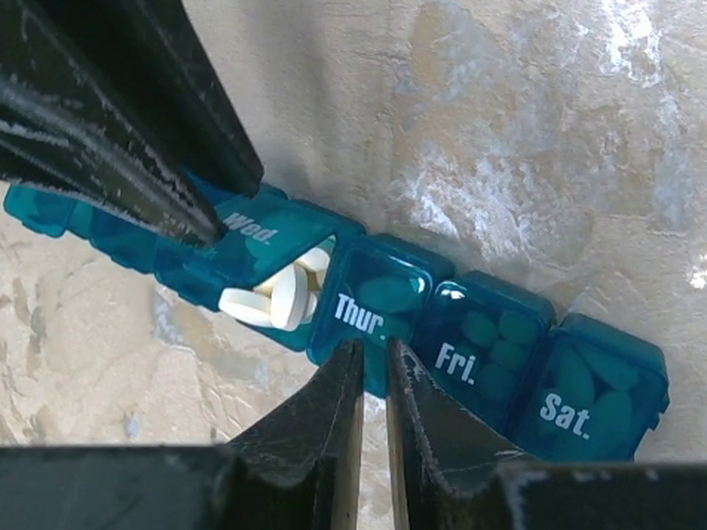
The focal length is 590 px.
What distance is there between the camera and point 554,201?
0.501 feet

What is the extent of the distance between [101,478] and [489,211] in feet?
0.458

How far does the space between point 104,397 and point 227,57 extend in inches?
5.47

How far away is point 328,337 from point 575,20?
104 millimetres

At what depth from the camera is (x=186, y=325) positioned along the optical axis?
0.693 feet

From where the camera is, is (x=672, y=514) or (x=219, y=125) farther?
(x=219, y=125)

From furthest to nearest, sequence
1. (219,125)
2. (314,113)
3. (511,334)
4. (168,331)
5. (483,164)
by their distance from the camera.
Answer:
(168,331), (314,113), (483,164), (511,334), (219,125)

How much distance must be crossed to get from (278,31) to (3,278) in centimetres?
16.2

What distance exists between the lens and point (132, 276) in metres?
0.220

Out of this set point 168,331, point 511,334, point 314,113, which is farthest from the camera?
point 168,331

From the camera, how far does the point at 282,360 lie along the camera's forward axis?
0.195 metres

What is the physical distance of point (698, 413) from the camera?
5.61 inches

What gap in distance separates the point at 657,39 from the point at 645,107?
1.6 centimetres

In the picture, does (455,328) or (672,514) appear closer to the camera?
(672,514)

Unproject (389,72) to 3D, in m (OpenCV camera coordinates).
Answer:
(0.011, -0.055, 0.169)

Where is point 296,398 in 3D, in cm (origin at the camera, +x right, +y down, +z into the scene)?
(-1.0, 2.3, 10.1)

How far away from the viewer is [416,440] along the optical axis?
0.086 m

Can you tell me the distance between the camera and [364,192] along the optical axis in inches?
6.92

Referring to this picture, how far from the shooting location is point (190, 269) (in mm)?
176

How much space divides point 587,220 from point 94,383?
0.635 feet

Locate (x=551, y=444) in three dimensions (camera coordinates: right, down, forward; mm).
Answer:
(47, 43, 136)

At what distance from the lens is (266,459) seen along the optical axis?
0.247 ft

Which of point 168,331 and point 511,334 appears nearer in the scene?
point 511,334
